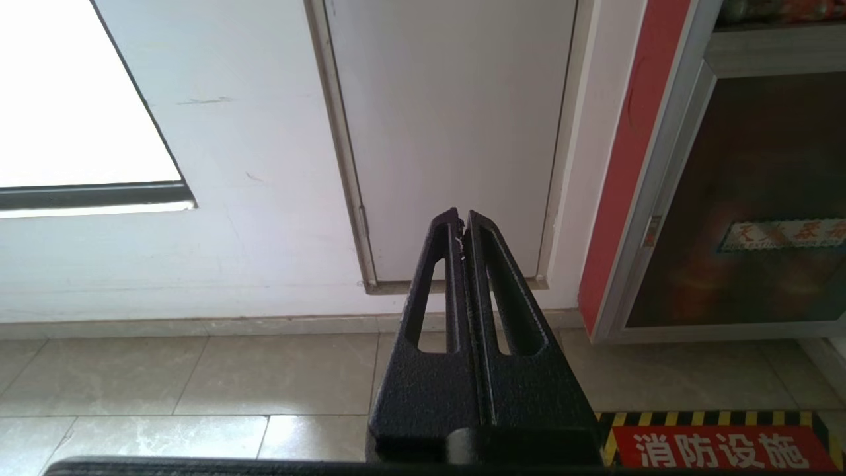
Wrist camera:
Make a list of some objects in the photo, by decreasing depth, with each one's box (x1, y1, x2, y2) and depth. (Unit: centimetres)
- window: [0, 0, 194, 218], 111.7 cm
- red floor sign: [613, 426, 837, 471], 110.4 cm
- white door: [326, 0, 576, 282], 99.3 cm

